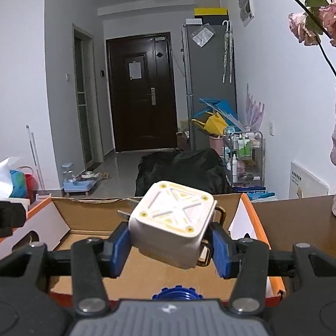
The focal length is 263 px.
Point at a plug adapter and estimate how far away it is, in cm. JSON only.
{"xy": [175, 224], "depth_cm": 12.8}
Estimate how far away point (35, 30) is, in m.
2.239
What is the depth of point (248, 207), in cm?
33.6
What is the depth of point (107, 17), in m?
4.089
